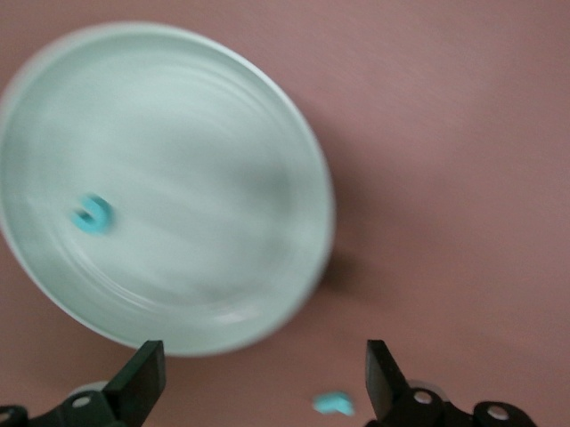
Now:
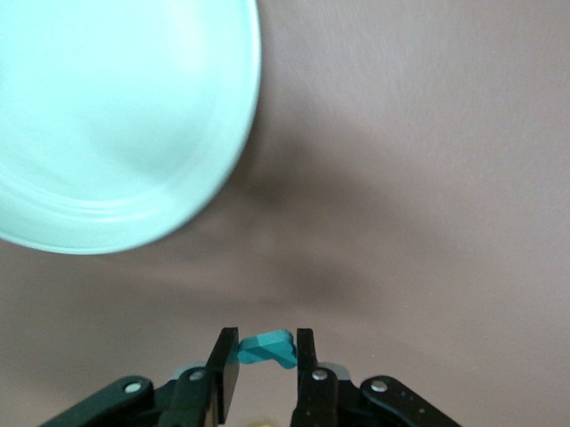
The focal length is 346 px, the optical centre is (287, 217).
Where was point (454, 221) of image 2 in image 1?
[486, 295]
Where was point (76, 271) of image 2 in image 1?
[181, 358]
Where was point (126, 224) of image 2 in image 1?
[229, 326]
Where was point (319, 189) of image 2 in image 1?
[375, 281]
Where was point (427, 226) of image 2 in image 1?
[464, 300]
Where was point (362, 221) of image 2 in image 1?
[412, 301]
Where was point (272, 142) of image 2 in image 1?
[336, 251]
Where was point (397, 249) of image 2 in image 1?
[442, 319]
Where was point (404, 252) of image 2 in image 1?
[448, 320]
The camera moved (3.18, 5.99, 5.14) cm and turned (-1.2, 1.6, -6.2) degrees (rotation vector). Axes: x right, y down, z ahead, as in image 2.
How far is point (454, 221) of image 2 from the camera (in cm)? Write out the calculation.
Same point in image 1: (486, 295)
Lens distortion: small
Without the rotation = (486, 295) rotated by (1.2, -1.6, 6.2) degrees = (463, 306)
Disparity in y = 306 - 221 = 85 px
Pixels from centre = 306 - 217 = 89 px
Depth = (focal length · move down - pixels from centre · move ahead) / disparity = (346 · 5.99 - 89 · 5.14) / 85 = (2072.54 - 457.46) / 85 = 1615.08 / 85 = 19.0 cm
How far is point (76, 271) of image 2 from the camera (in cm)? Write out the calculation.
Same point in image 1: (181, 358)
Lens distortion: small
Without the rotation = (181, 358) rotated by (1.2, -1.6, 6.2) degrees = (157, 338)
Disparity in x = 157 - 76 = 81 px
Pixels from centre = 157 - 287 = -130 px
Depth = (focal length · move right - pixels from centre · move ahead) / disparity = (346 · 3.18 - (-130) · 5.14) / 81 = (1100.28 - (-668.2)) / 81 = 1768.48 / 81 = 21.8 cm
